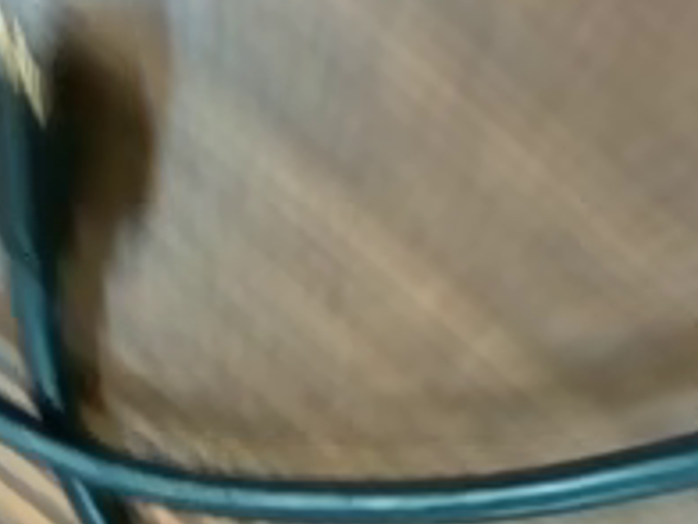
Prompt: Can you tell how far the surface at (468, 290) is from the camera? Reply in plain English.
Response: The camera is 12.9 cm from the surface at (468, 290).

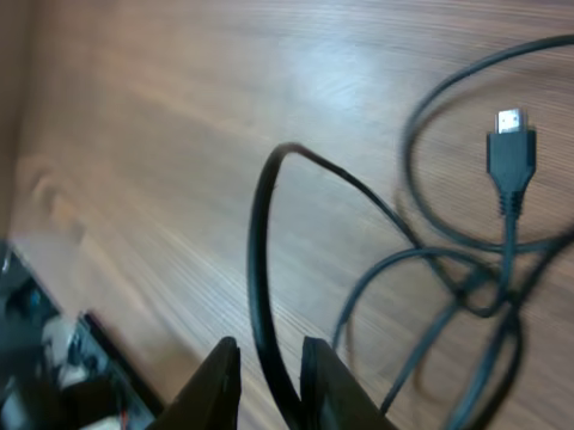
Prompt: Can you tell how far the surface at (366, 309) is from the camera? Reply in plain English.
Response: The camera is 31.7 cm from the surface at (366, 309).

